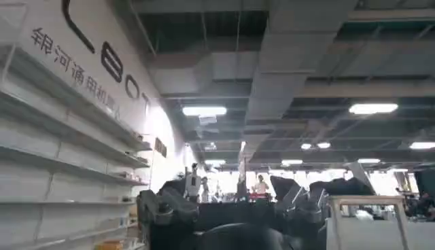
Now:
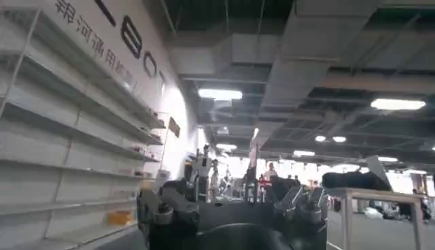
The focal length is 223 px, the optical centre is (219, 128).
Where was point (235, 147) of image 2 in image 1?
[224, 162]
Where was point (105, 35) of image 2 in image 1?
[84, 63]
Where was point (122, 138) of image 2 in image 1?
[107, 164]
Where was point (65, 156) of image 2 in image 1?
[47, 190]
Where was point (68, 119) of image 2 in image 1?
[49, 151]
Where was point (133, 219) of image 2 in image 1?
[123, 248]
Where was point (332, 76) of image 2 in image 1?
[310, 86]
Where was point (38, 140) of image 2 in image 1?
[16, 177]
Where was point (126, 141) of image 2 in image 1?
[111, 167]
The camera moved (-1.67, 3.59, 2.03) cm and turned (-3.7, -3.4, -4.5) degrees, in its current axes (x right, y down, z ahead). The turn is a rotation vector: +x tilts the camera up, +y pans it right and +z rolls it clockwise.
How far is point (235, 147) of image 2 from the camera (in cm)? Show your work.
Match in image 1: (224, 162)
Lens distortion: small
Without the rotation = (224, 162) rotated by (3.7, 3.4, 4.5) degrees = (235, 148)
Disparity in y = 148 − 147 = 1 px, too small to triangulate
Estimated depth ≈ 754.9 cm
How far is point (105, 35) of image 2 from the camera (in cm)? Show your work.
Match in image 1: (84, 63)
Lens distortion: small
Without the rotation = (84, 63) rotated by (3.7, 3.4, 4.5) degrees = (105, 40)
Disparity in y = 40 − 35 = 5 px, too small to triangulate
Estimated depth ≈ 226.2 cm
